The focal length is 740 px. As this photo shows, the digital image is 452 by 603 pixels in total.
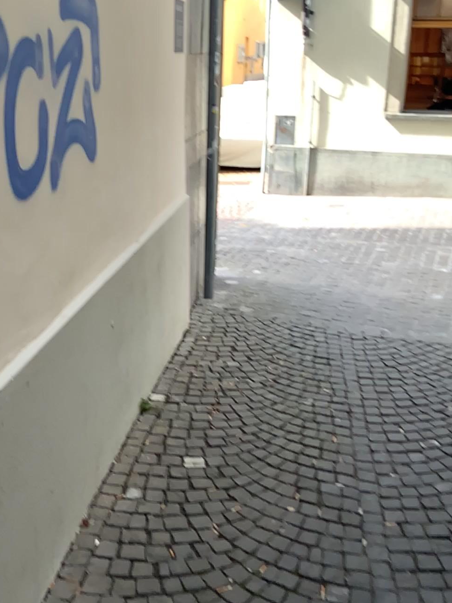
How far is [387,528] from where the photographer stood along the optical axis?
2.71 metres

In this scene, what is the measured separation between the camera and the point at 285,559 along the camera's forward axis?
2.50 metres

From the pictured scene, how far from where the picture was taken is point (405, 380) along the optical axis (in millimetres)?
3985

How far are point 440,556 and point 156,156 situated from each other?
2.60 metres

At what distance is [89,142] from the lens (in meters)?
2.77

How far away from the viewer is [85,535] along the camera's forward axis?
2513 millimetres

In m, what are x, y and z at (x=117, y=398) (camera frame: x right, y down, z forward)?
(-0.48, 0.43, 3.33)

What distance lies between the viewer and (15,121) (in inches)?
79.9

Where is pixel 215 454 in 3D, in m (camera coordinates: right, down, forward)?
(-0.04, 0.63, 3.13)

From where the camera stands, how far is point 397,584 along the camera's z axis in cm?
243

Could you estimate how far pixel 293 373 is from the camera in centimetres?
404

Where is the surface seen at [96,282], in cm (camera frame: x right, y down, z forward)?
(-49, -7, 281)

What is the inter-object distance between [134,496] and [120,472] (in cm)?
18

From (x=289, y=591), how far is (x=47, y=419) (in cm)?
93

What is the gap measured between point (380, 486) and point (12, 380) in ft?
5.25

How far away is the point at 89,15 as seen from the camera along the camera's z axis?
8.56 ft
